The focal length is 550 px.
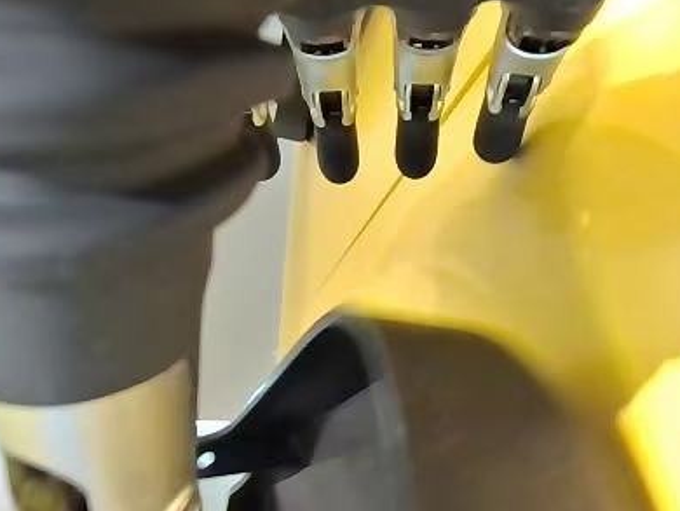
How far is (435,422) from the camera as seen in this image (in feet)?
0.362

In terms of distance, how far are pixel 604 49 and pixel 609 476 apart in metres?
0.104

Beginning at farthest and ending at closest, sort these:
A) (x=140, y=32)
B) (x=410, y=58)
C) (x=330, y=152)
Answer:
(x=330, y=152) > (x=410, y=58) > (x=140, y=32)

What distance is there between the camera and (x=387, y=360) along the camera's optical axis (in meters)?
0.119

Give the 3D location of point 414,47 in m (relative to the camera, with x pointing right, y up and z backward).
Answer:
(0.017, 0.047, -0.124)

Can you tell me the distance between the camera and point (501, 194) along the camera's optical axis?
6.66 inches

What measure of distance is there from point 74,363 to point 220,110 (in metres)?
0.032

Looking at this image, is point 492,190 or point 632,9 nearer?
point 632,9

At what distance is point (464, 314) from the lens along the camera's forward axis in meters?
0.174

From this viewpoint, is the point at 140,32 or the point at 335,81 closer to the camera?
the point at 140,32

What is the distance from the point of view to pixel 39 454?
70mm

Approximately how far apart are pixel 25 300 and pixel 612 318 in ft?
0.383

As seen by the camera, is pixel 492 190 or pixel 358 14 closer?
pixel 358 14

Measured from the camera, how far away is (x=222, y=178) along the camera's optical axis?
0.062m

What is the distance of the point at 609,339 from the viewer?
0.124m

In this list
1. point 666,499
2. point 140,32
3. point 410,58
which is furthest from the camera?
point 410,58

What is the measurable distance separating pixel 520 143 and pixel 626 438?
8.5 cm

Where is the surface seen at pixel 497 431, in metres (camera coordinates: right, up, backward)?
(0.033, -0.037, -0.113)

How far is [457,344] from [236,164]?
0.272ft

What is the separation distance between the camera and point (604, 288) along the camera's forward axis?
5.03 inches

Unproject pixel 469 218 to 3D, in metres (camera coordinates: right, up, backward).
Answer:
(0.044, 0.013, -0.185)

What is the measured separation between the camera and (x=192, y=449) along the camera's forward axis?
8.5cm

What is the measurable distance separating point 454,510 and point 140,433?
0.058 m
